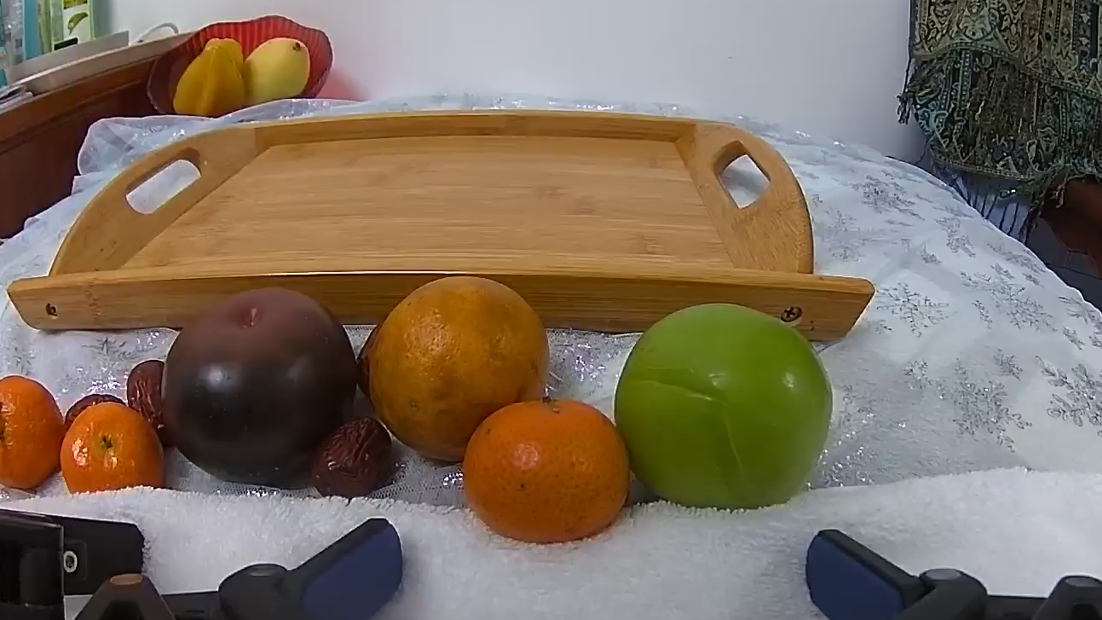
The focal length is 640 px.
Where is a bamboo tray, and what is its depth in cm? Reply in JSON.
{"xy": [614, 222], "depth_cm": 29.9}
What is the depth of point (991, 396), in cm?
22.6
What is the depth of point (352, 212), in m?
0.30
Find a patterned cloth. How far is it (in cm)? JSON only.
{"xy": [1083, 17], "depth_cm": 51.3}
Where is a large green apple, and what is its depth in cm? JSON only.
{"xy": [724, 398], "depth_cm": 14.7}
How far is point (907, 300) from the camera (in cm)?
27.8
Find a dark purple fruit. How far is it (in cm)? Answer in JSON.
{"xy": [259, 375], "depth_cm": 15.8}
